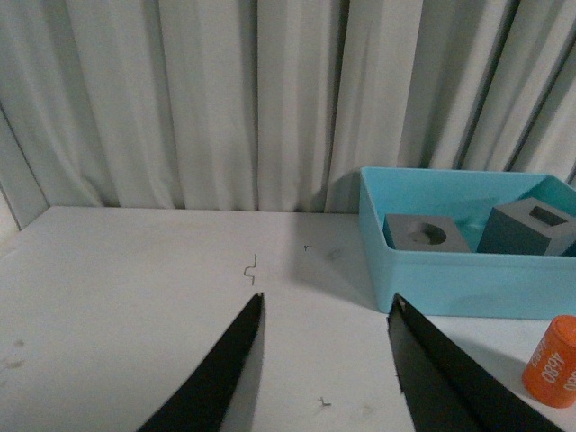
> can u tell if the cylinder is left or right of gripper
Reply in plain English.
right
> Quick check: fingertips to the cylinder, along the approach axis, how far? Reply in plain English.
Still 0.144 metres.
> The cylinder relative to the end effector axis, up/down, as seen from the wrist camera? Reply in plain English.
Estimate: 0.212 metres down.
